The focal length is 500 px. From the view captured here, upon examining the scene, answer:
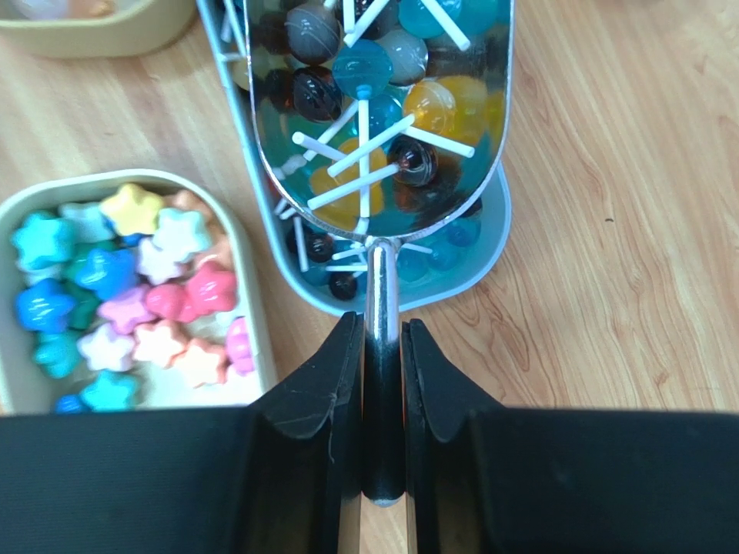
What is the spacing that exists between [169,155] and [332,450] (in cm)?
21.3

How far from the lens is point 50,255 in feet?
0.669

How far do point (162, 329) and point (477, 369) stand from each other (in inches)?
6.10

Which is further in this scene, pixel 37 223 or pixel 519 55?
pixel 519 55

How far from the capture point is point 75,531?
0.031 metres

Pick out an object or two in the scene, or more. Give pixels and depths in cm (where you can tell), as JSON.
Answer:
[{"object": "scoop", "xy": [380, 288]}, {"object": "grey tray", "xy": [486, 237], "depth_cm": 23.4}]

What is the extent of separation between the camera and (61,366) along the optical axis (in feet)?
0.724

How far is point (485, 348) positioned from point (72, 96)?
0.236 m

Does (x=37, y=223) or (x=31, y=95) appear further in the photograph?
(x=31, y=95)

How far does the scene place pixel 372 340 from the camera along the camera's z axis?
0.372ft

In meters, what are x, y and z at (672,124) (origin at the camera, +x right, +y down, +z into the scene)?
(0.163, -0.082, 0.259)

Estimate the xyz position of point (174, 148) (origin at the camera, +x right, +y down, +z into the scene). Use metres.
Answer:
(-0.094, -0.062, 0.242)

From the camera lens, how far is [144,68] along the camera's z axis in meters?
0.239

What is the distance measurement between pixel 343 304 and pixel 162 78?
0.456 ft

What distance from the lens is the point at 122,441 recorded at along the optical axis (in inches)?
1.35

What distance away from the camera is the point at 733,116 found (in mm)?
261

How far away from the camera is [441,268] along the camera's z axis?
9.29 inches

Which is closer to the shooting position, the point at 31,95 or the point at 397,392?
the point at 397,392
